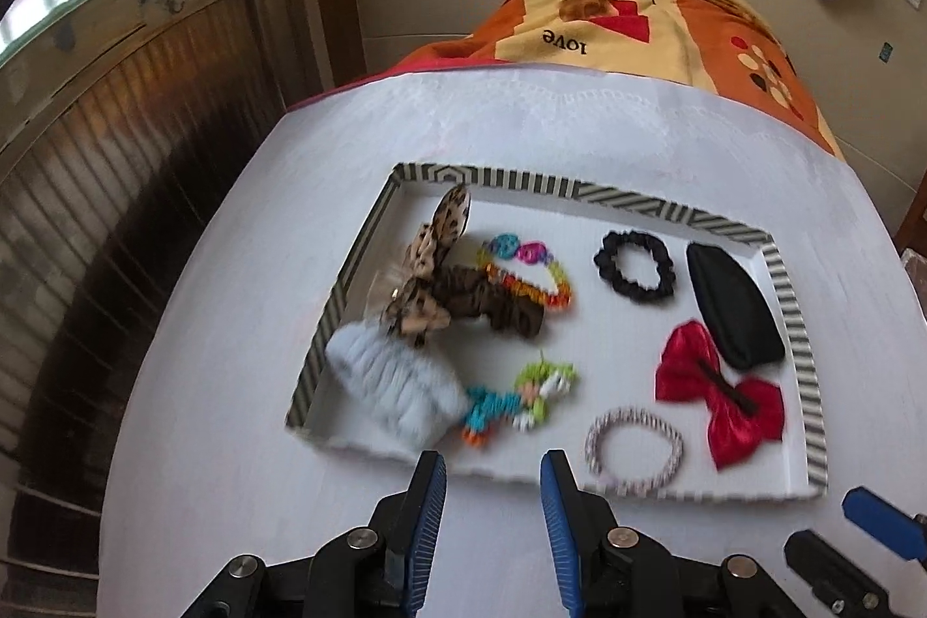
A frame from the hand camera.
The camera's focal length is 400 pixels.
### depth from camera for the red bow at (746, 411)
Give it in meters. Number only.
0.223

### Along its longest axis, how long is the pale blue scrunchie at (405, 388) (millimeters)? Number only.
82

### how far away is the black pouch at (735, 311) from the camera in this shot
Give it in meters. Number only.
0.244

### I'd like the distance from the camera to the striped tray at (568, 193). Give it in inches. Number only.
11.7

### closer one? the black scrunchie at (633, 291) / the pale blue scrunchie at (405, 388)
pale blue scrunchie

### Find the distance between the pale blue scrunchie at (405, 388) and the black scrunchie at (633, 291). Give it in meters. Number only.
0.172

